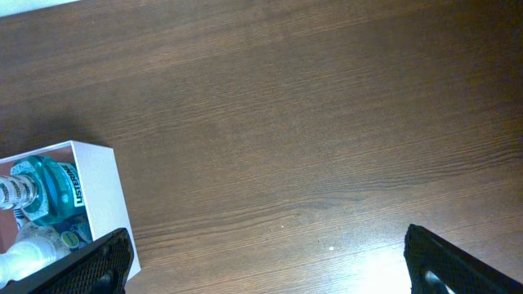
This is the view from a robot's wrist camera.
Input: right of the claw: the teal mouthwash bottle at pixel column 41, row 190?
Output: no
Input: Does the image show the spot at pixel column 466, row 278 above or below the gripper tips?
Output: Below.
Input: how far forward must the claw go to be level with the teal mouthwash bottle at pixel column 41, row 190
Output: Approximately 15.9 cm.
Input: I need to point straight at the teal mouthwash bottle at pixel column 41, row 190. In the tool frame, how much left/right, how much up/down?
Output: 23.1 cm to the left; 8.7 cm down.
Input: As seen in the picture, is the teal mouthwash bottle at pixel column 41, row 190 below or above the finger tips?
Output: Above.
